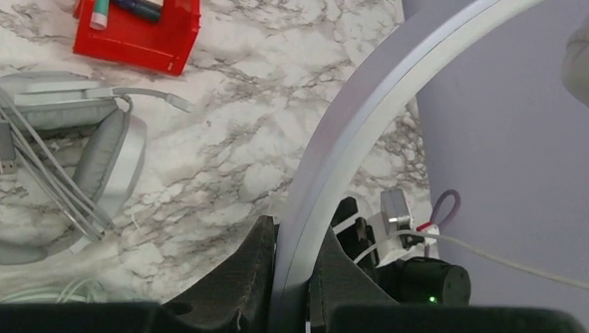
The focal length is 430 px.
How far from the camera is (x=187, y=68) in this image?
22.95 inches

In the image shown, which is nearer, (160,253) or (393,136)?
(160,253)

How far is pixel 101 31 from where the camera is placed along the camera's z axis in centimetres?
51.4

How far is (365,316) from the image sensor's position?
0.109 ft

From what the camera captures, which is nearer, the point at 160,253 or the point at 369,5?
the point at 160,253

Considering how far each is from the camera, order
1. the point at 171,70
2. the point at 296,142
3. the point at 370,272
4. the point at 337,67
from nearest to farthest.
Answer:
the point at 370,272, the point at 171,70, the point at 296,142, the point at 337,67

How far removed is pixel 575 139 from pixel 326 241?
2.330 ft

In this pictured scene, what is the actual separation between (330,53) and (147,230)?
1.366ft

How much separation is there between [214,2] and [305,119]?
0.711ft

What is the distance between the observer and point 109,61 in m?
0.525

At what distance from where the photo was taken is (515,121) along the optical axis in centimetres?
73.9

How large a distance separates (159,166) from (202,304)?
49.6 centimetres

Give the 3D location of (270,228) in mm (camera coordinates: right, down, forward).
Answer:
(-7, 18, 126)

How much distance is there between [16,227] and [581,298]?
0.808 m

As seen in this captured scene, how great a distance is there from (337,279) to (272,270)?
1.7 cm

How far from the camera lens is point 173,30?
0.540 m

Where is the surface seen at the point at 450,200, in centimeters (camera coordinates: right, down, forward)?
(31.6, 6.9, 85.3)

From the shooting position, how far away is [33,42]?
48.1 centimetres

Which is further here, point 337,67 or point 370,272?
point 337,67

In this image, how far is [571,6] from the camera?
0.650 metres

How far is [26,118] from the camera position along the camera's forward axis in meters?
0.393

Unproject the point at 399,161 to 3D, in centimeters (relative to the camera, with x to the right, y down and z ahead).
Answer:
(20.0, -1.0, 81.3)

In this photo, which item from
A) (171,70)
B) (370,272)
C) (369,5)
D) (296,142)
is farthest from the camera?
(369,5)
